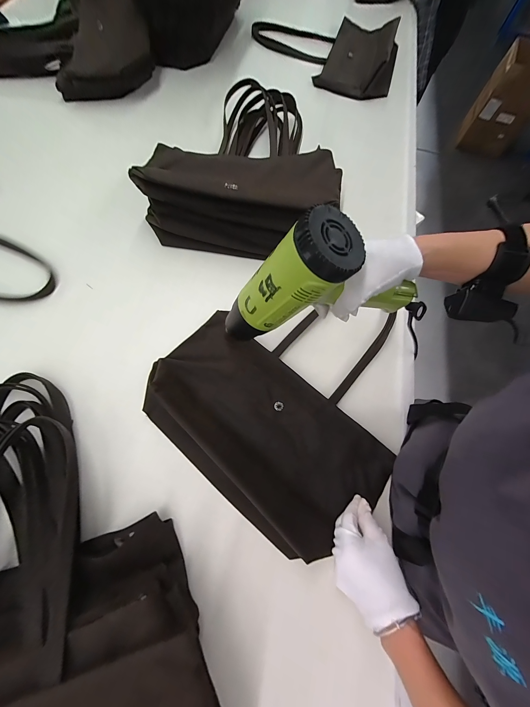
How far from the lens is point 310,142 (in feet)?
2.961

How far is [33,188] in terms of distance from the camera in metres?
0.624

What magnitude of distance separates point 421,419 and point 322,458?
0.556 ft

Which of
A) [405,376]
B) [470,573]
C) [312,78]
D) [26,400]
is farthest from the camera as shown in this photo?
[312,78]

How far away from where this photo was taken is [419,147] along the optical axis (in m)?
1.808

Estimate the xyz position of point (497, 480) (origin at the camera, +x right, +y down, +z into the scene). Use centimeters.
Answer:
(16.9, 9.2, 18.8)

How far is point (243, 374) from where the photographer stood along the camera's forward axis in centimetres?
45.3

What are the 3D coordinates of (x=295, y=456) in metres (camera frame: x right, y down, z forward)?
(0.050, 0.167, 0.420)

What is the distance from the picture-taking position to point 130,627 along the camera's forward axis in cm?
27.5

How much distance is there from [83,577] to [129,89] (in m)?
1.096

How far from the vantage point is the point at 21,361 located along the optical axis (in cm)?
45.1

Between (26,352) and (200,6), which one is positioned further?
(200,6)

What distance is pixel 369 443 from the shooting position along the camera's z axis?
16.65 inches

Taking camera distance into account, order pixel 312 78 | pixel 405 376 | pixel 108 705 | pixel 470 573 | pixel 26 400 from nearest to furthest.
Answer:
pixel 470 573, pixel 108 705, pixel 26 400, pixel 405 376, pixel 312 78

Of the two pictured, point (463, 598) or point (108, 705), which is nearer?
point (463, 598)

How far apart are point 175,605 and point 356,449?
311mm

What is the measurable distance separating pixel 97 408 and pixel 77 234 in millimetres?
403

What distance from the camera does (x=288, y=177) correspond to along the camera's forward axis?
0.529m

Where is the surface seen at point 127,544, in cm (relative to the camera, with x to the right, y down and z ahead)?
(-18.3, 25.3, 34.2)

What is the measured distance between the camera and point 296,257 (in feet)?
0.746

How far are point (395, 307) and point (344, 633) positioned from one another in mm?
473

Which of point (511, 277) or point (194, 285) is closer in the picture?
point (511, 277)

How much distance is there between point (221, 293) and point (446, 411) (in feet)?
1.471
